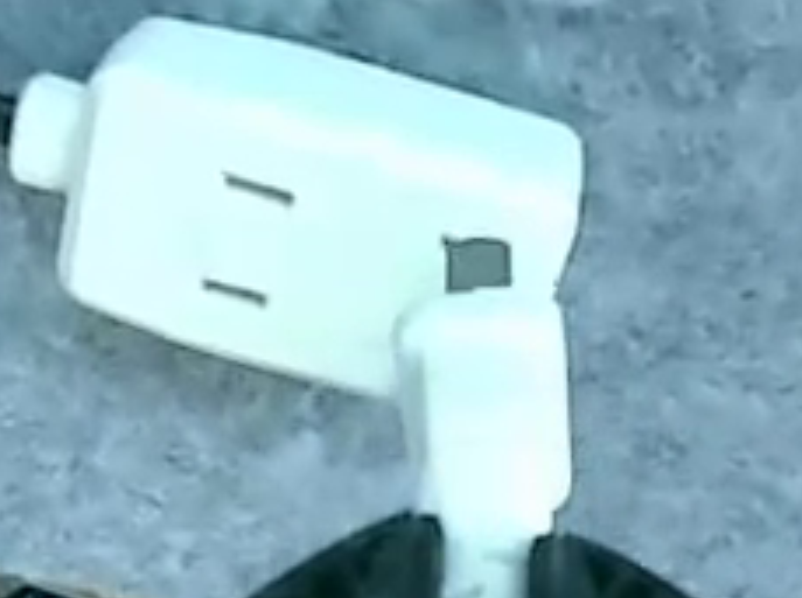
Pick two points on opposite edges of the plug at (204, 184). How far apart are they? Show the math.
Real size: about 5.8 cm
Edges: (11, 127), (555, 287)
Size in pixels = sqrt((555 - 11)^2 + (287 - 127)^2) = 567 px
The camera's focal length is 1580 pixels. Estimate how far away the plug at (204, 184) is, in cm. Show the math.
Depth = focal length * real size / size in pixels = 1580 * 5.8 / 567 = 16.2 cm
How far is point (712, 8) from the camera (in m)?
0.168
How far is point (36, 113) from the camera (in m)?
0.162
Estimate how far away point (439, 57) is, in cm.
17.0
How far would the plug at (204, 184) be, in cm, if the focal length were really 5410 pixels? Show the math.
Depth = focal length * real size / size in pixels = 5410 * 5.8 / 567 = 55.3 cm
